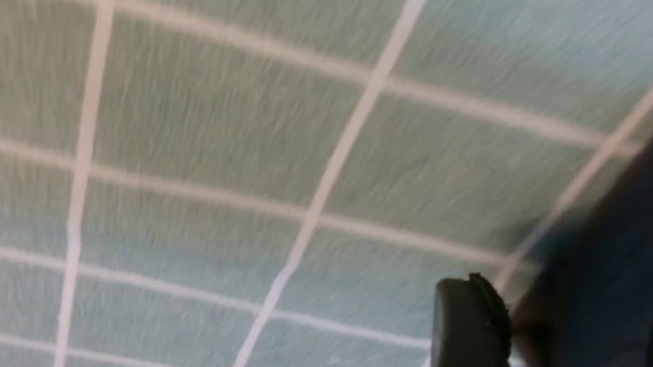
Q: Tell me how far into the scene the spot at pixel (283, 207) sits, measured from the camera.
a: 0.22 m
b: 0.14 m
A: b: 0.14 m
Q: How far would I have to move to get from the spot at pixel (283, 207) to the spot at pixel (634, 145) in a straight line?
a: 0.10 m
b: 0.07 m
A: b: 0.07 m
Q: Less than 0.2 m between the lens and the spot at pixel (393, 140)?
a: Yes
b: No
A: a: Yes
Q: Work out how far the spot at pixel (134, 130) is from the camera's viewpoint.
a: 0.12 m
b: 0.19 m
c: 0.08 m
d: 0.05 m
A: a: 0.12 m
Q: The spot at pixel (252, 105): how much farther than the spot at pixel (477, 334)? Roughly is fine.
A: 0.02 m
